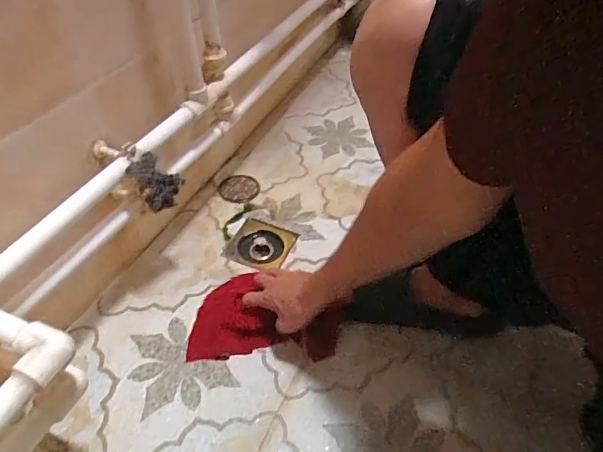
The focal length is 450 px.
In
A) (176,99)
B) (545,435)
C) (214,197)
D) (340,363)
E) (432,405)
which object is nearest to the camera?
(545,435)

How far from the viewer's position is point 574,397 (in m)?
0.505

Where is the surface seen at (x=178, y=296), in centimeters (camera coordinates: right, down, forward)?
(-19.0, 10.9, 69.5)

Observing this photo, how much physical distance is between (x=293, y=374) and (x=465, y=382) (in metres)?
0.222

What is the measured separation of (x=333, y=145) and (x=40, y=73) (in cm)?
59.2

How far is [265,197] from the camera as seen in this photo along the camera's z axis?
0.858 m

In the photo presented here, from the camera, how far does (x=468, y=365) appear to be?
1.906 ft

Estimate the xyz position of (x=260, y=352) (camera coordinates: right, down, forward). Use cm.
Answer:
(-5.7, 17.7, 63.4)

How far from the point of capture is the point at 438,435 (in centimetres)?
54.5

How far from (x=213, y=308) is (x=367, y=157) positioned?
461 mm

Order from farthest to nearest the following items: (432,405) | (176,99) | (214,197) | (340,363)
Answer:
1. (214,197)
2. (176,99)
3. (340,363)
4. (432,405)

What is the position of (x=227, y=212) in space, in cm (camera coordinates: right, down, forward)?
(-13.5, -2.5, 82.2)

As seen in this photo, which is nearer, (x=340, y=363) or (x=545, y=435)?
(x=545, y=435)

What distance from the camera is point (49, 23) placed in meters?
0.483

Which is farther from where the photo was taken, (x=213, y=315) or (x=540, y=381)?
(x=213, y=315)

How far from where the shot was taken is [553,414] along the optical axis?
512 mm

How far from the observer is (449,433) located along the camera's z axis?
54.4 cm

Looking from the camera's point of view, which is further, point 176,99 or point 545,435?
point 176,99

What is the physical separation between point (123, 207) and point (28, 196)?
119mm

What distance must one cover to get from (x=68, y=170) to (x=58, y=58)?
0.132m

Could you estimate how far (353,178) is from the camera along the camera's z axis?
904mm

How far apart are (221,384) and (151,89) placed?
428 millimetres

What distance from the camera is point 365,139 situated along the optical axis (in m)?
0.976
